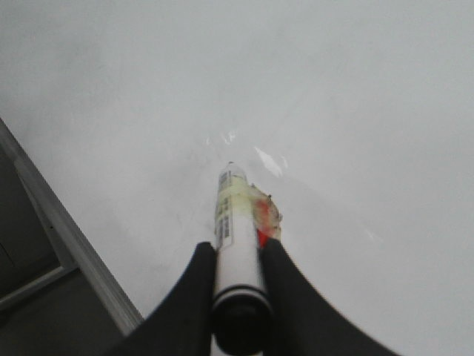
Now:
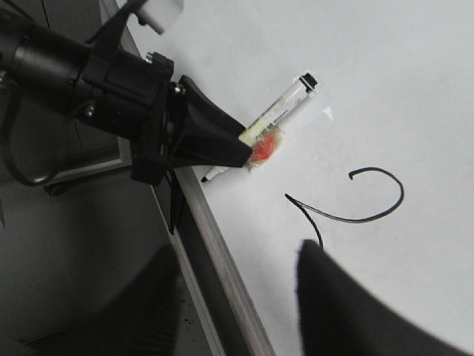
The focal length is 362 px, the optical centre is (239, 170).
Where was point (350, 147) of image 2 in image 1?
[223, 134]
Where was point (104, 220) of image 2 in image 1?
[58, 340]
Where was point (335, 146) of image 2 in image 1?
[208, 139]
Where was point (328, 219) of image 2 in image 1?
hidden
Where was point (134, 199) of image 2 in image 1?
[88, 305]
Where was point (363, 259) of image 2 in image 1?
hidden
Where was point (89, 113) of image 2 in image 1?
moved
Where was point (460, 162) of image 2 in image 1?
[324, 105]
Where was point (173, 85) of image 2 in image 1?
moved
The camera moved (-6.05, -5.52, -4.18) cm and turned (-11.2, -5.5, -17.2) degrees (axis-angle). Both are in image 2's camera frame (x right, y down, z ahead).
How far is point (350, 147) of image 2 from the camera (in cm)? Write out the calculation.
In image 1: (223, 134)
Lens distortion: small
Without the rotation = (223, 134) rotated by (11.2, 5.5, 17.2) degrees = (280, 63)
Shift in y = 63 − 147 = -84 px
Pixels from centre = 63 − 170 = -107 px
Depth = (focal length × move down − pixels from centre × move ahead) / shift = (362 × (-5.52) − (-107) × (-4.18)) / (-84) = (-1998.24 − 447.26) / (-84) = -2445.5 / (-84) = 29.1 cm
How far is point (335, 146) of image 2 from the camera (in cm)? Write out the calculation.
In image 1: (208, 139)
Lens distortion: small
Without the rotation = (208, 139) rotated by (11.2, 5.5, 17.2) degrees = (264, 64)
Shift in y = 64 − 146 = -82 px
Pixels from centre = 64 − 170 = -106 px
Depth = (focal length × move down − pixels from centre × move ahead) / shift = (362 × (-5.52) − (-106) × (-4.18)) / (-82) = (-1998.24 − 443.08) / (-82) = -2441.32 / (-82) = 29.8 cm
